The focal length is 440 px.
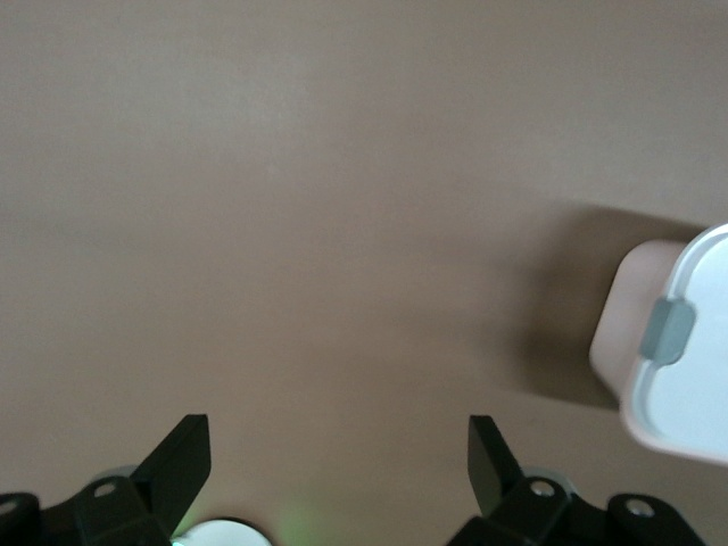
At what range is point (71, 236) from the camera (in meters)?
0.585

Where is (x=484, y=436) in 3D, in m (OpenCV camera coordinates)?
(0.035, 0.048, 0.133)

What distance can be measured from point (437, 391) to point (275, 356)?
0.756 ft

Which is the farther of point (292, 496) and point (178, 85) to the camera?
point (292, 496)

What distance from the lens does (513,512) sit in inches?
3.75

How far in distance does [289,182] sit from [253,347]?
0.760ft

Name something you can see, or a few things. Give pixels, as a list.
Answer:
- box [670,340]

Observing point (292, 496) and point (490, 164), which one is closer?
point (490, 164)

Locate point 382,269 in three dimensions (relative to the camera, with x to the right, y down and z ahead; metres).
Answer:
(0.020, -0.012, 0.580)

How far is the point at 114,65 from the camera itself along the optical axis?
0.533 meters

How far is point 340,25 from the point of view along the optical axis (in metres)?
0.516

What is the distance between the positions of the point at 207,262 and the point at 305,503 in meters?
0.389

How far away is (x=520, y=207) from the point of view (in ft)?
1.815

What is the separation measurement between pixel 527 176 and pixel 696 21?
0.816 feet

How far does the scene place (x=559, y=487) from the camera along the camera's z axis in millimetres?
106

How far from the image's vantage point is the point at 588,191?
0.543 metres

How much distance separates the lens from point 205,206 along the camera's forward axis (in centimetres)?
56.9
